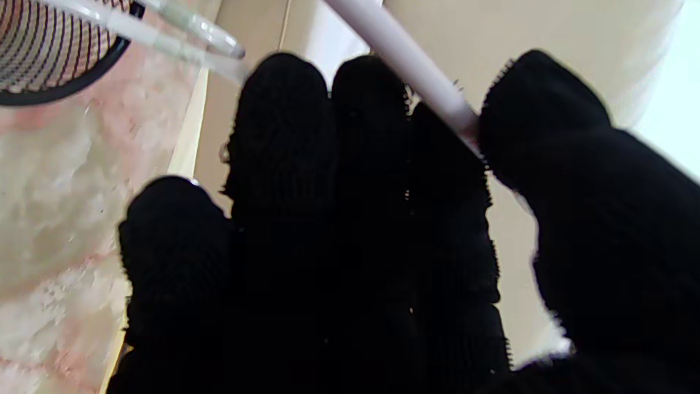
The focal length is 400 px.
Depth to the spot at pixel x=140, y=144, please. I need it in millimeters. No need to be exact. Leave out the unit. 343
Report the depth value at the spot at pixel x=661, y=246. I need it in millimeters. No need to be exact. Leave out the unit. 52
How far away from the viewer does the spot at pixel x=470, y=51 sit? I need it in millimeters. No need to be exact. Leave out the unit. 316
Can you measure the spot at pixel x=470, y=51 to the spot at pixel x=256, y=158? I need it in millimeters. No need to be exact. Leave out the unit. 285
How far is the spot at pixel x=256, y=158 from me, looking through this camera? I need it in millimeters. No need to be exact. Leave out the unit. 81
